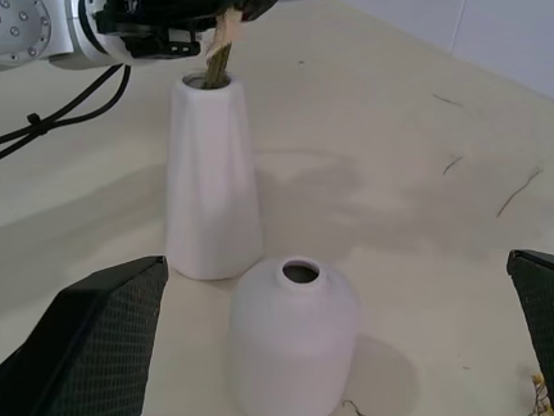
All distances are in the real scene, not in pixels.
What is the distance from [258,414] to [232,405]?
21 millimetres

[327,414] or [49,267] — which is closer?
[327,414]

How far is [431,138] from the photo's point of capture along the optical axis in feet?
1.930

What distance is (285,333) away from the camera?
10.00 inches

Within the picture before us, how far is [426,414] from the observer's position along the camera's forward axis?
1.005 feet

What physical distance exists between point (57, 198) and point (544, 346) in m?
0.436

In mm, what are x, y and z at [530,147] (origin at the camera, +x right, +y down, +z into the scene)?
(304, -74, 594)

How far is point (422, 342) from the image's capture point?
0.351 m

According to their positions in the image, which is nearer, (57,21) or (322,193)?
(57,21)

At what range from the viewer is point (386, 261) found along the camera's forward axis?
0.416 meters

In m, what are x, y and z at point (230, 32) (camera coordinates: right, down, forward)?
(-0.026, -0.098, 0.288)

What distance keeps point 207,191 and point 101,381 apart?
27.6 cm

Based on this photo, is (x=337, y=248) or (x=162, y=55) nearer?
(x=162, y=55)

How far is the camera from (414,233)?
448 millimetres

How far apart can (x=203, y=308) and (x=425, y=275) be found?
179 mm

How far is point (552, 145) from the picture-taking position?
601 millimetres

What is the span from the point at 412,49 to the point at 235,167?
1.944 ft

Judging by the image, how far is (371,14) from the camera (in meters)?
0.949

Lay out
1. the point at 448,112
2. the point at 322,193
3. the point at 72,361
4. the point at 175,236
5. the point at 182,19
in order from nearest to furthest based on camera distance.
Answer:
the point at 72,361
the point at 182,19
the point at 175,236
the point at 322,193
the point at 448,112

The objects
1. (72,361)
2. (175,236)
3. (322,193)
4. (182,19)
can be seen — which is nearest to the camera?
(72,361)

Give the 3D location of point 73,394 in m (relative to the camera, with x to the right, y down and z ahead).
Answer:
(-0.025, 0.023, 0.063)

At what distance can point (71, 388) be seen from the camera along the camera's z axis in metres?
0.062

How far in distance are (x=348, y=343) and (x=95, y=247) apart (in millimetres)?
235
